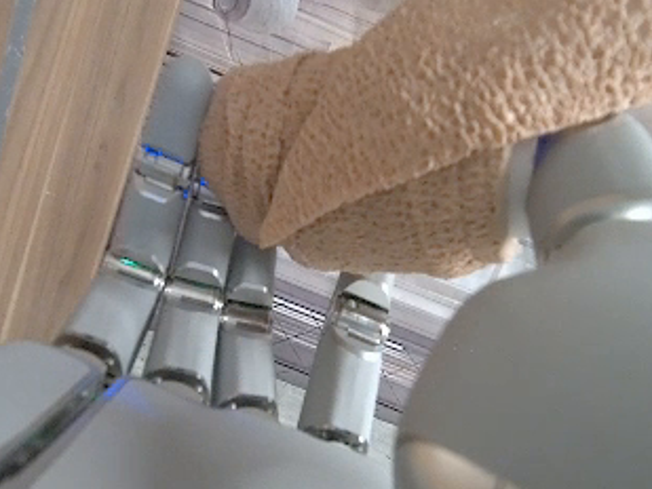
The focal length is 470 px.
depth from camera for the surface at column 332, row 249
It's 10.7 cm away.
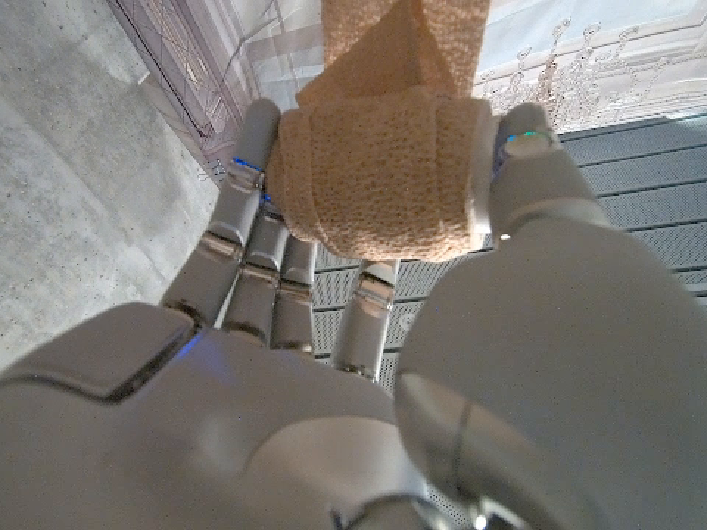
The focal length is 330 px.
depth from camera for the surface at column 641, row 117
It's 70.5 cm away.
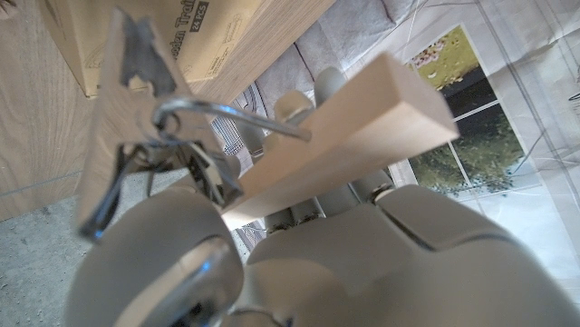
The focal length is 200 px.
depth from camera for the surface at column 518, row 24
It's 28.2 cm away.
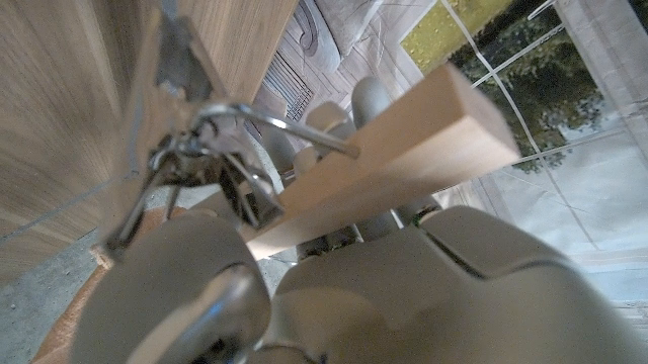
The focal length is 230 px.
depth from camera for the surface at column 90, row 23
It's 21.5 cm away.
